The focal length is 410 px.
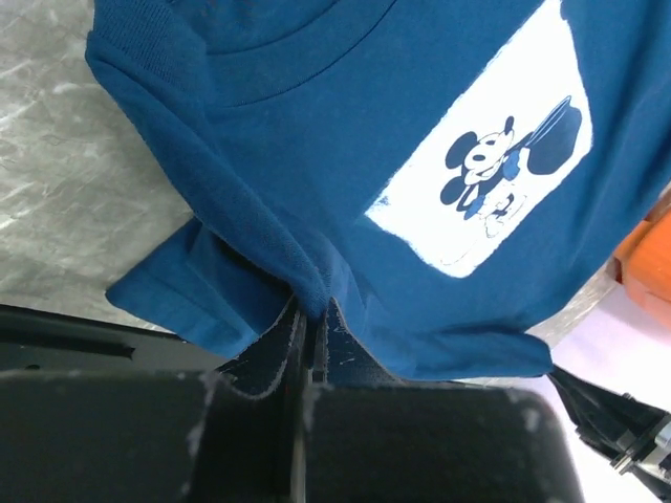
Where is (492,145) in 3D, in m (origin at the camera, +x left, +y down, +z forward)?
(-0.115, -0.079, 0.297)

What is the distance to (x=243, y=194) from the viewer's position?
6.10 inches

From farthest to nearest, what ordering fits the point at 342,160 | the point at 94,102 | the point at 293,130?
the point at 342,160 > the point at 293,130 > the point at 94,102

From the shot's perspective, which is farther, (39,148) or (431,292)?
(431,292)

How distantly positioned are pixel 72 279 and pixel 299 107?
14.0 cm

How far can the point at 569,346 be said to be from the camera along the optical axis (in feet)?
2.60

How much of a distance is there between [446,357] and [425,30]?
0.33 meters

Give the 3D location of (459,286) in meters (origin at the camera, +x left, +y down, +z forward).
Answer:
(-0.126, 0.032, 0.410)

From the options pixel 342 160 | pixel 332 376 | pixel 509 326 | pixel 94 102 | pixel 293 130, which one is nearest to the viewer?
pixel 332 376

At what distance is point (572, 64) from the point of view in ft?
0.94

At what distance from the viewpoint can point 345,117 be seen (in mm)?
219

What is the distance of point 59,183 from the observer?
0.560ft

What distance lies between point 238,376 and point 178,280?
0.546 feet

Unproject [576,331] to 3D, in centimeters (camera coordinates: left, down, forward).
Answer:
(-47.2, 15.1, 79.3)

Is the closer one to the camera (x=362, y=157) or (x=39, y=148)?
(x=39, y=148)

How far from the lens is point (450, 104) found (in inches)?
9.91

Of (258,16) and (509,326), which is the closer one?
(258,16)

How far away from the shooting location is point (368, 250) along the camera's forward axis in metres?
0.30

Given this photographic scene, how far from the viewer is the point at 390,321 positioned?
1.248ft

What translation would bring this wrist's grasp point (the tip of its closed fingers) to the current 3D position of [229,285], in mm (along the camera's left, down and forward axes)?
(42, -3, 40)

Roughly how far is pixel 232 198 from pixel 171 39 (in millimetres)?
63

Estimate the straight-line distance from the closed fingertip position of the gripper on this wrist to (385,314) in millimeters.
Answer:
230

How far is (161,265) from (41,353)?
74mm

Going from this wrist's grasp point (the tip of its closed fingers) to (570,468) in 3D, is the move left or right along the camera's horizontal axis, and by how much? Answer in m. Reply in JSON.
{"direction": "right", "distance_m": 0.024}

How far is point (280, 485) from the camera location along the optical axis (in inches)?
2.84

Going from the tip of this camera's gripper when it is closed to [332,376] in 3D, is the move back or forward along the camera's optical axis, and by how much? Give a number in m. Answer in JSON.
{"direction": "back", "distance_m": 0.072}

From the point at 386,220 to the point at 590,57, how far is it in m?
0.19
